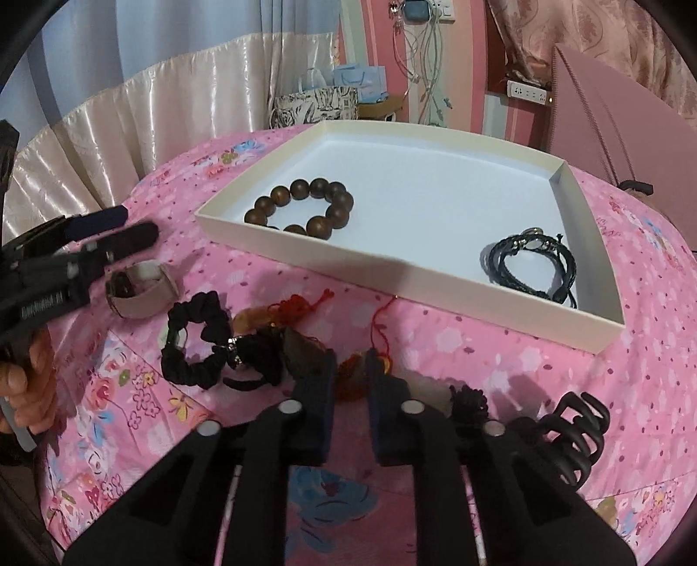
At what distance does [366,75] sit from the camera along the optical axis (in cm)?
74.3

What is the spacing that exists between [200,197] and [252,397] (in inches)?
10.58

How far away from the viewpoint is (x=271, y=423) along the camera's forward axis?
6.7cm

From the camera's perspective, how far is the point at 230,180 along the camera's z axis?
30.1 cm

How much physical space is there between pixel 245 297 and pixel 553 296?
0.21 metres

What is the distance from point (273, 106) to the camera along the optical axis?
61.0 cm

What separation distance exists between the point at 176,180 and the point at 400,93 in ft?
2.83

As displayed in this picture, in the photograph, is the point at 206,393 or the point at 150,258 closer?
the point at 206,393

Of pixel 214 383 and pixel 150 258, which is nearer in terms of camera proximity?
pixel 214 383

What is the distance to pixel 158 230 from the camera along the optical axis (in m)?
0.13

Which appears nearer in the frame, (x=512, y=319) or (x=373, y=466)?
(x=373, y=466)

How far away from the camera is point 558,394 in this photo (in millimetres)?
104

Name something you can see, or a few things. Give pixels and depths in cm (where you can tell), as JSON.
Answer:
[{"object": "red-cord amber charm", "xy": [355, 375]}, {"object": "black scrunchie bracelet", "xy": [196, 344]}, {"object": "white tray", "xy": [305, 257], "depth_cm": 17.2}, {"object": "brown bead bracelet", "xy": [305, 209]}, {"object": "pink board", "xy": [610, 126]}, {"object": "satin curtain", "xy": [131, 131]}]

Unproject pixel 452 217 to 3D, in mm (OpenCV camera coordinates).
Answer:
(86, -56, 205)

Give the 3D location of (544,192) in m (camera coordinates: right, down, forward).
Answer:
(0.215, -0.102, 0.224)

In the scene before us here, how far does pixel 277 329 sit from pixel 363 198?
0.480 ft

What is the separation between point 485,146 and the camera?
257mm

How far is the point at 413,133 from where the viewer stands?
289mm
